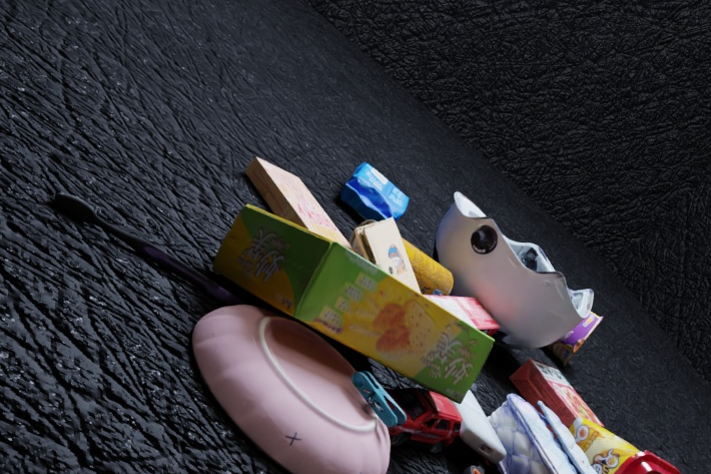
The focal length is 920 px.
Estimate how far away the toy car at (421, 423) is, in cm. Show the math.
Edges: (389, 429), (460, 429)
Physical span ~ 6.6 cm
Span in the image = 460 - 389 = 71 px
Distance = focal length * physical span / span in the image = 920 * 6.6 / 71 = 85.5 cm
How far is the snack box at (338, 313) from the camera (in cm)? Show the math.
Edges: (226, 233), (480, 372)
Physical span ~ 25.6 cm
Span in the image = sqrt((480 - 226)**2 + (372 - 233)**2) = 290 px
Distance = focal length * physical span / span in the image = 920 * 25.6 / 290 = 81.2 cm
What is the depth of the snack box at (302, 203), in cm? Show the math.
Edges: (252, 160), (350, 247)
Physical span ~ 15.3 cm
Span in the image = sqrt((350 - 252)**2 + (247 - 160)**2) = 131 px
Distance = focal length * physical span / span in the image = 920 * 15.3 / 131 = 107.5 cm
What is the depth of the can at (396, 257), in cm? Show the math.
Edges: (355, 227), (450, 293)
Physical span ~ 14.8 cm
Span in the image = sqrt((450 - 355)**2 + (293 - 227)**2) = 116 px
Distance = focal length * physical span / span in the image = 920 * 14.8 / 116 = 117.4 cm
